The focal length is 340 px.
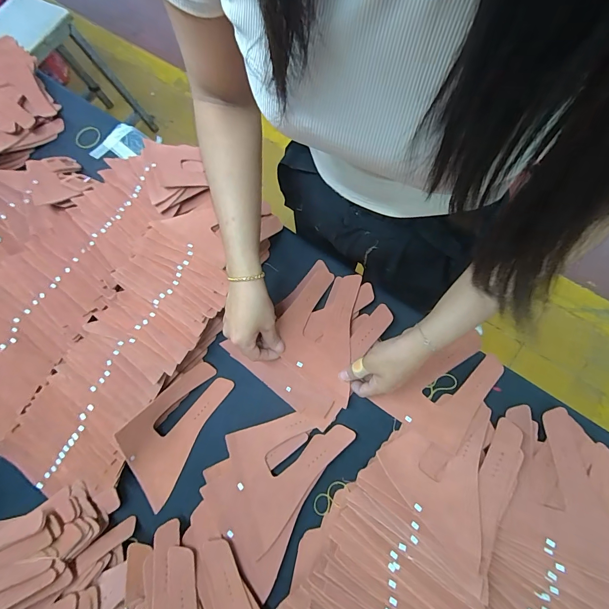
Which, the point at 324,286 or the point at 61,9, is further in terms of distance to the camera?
the point at 61,9

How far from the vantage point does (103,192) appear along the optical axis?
0.584 m

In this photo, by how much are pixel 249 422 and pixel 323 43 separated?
438mm

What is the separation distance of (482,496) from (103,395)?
489 millimetres

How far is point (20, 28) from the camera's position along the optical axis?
44.51 inches

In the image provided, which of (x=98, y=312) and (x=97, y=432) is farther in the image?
(x=98, y=312)

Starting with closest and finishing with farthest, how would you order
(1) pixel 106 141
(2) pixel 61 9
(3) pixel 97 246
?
1. (3) pixel 97 246
2. (1) pixel 106 141
3. (2) pixel 61 9

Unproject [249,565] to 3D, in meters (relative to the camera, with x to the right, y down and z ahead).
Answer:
(-0.068, 0.320, 0.420)

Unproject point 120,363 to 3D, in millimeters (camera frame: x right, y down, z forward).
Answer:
(-253, 81, 472)

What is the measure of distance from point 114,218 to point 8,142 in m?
0.290

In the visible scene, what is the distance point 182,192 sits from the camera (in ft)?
1.863

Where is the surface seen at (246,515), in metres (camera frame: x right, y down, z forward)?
(-0.075, 0.272, 0.442)

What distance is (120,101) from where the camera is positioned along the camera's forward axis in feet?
5.478

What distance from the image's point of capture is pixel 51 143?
0.666 meters

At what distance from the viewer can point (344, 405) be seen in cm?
46.8

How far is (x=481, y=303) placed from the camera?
0.354 meters

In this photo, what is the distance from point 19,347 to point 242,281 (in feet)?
1.171

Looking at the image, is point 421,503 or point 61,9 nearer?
point 421,503

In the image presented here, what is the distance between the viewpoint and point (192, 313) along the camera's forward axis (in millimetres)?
491

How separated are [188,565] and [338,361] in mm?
305

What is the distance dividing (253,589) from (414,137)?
19.87 inches

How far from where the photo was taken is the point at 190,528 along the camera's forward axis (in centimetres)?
44.0

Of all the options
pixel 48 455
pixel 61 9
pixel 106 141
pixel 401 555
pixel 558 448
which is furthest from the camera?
pixel 61 9
